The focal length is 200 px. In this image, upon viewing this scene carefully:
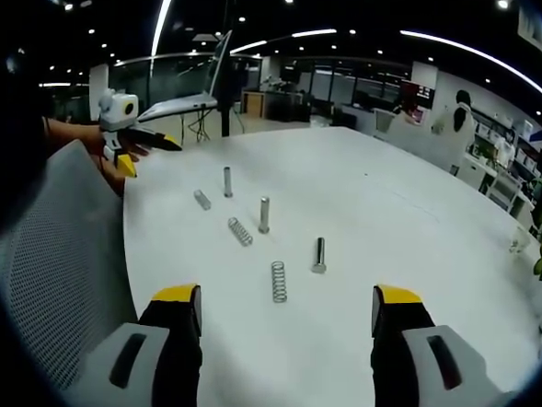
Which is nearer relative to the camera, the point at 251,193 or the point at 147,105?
the point at 251,193

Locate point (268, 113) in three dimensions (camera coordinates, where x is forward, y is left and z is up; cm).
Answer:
(482.7, 9.0, 238.7)

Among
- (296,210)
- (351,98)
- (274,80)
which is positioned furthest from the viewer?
(274,80)

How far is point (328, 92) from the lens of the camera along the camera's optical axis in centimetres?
428.9

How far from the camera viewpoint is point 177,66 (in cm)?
392.3

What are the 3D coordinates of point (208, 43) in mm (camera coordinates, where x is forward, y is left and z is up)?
(3915, 1818, 4473)

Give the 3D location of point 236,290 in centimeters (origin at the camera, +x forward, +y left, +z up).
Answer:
(21.0, 4.2, -10.1)

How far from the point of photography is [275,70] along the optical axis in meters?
4.86

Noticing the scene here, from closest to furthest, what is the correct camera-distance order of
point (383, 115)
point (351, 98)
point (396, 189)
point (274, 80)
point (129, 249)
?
point (129, 249)
point (396, 189)
point (383, 115)
point (351, 98)
point (274, 80)

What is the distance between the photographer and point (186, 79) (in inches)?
164.50

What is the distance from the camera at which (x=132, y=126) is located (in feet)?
0.99

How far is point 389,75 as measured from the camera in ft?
10.20

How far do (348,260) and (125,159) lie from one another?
0.38 m

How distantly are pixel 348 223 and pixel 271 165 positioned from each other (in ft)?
0.90

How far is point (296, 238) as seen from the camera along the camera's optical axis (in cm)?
29.0

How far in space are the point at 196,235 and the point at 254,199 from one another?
136mm

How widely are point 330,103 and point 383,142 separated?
13.111 feet

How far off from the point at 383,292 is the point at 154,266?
0.862 ft

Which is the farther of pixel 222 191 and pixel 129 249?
pixel 222 191

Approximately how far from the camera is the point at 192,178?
43.6 cm

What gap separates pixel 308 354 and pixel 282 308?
0.205 ft

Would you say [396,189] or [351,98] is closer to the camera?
[396,189]

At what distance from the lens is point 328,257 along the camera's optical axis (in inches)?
10.24
